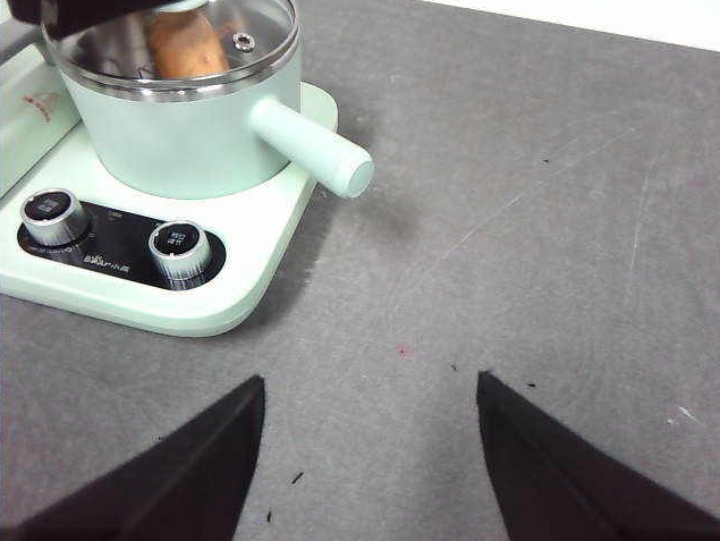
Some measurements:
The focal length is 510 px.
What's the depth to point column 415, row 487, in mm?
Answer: 303 millimeters from the camera.
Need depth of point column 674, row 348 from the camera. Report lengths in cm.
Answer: I'd say 37.1 centimeters.
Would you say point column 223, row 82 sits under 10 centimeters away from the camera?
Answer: No
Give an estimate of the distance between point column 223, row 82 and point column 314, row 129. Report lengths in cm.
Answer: Best guess: 5.9 centimeters.
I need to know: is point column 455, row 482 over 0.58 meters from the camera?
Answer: No
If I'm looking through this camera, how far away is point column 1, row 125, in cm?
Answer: That's 34.3 centimeters.
